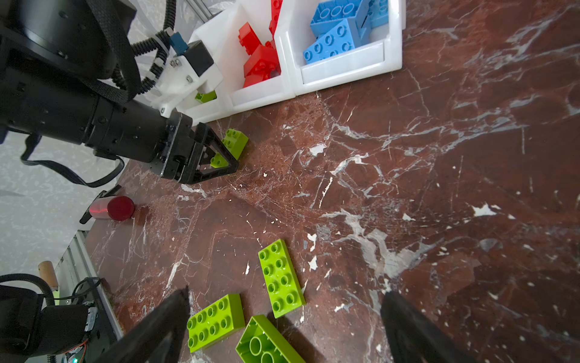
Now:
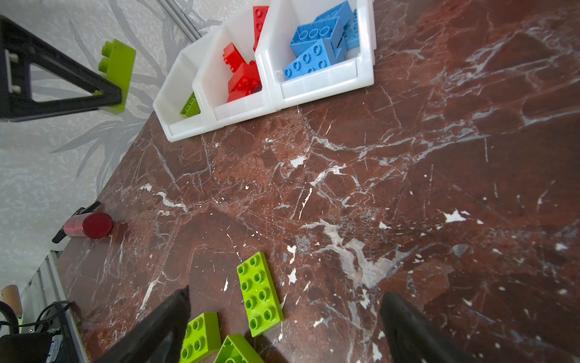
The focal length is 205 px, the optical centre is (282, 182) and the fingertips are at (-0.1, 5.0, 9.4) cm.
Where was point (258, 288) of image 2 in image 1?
[279, 273]
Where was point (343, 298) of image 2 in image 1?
[364, 286]
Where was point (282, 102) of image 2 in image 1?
[302, 87]
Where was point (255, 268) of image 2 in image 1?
[276, 254]
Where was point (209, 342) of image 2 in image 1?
[234, 321]
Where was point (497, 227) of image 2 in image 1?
[530, 222]
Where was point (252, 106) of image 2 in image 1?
[271, 91]
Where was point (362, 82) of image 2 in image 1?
[390, 66]
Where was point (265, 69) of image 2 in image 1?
[284, 51]
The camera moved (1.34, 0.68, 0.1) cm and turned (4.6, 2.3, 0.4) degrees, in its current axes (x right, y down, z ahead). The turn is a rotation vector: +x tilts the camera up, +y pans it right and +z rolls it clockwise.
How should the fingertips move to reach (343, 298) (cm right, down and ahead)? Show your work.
In image 1: (364, 286)
Lens distortion: small
With the camera's turn undone = (364, 286) rotated by (-4.6, -2.3, -0.4) degrees = (359, 305)
Parallax in x = 359 - 343 = 16 px
Pixels from centre = 359 - 282 = 77 px
Depth = (focal length × move right - pixels from centre × move ahead) / parallax = (205 × 1.34 - 77 × 0.1) / 16 = (274.7 - 7.7) / 16 = 267 / 16 = 16.7 cm
Right of the camera ≈ 5.0 cm
Down from the camera ≈ 8.9 cm
From the fingertips = (right, down, depth) - fingertips = (5.0, 8.9, 16.7) - (-0.1, 5.0, 9.4) = (5.1, 3.9, 7.3) cm
If I closed now, would that point be between the fingertips? no
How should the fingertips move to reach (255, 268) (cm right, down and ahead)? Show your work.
In image 1: (276, 254)
Lens distortion: small
With the camera's turn undone = (276, 254) rotated by (-4.6, -2.3, -0.4) degrees = (268, 273)
Parallax in x = 268 - 255 = 13 px
Pixels from centre = 268 - 282 = -14 px
Depth = (focal length × move right - pixels from centre × move ahead) / parallax = (205 × 1.34 - (-14) × 0.1) / 13 = (274.7 - (-1.4)) / 13 = 276.1 / 13 = 21.2 cm
Right of the camera ≈ -2.8 cm
Down from the camera ≈ 8.3 cm
From the fingertips = (right, down, depth) - fingertips = (-2.8, 8.3, 21.2) - (-0.1, 5.0, 9.4) = (-2.7, 3.3, 11.8) cm
If I closed now, would that point be between the fingertips? no
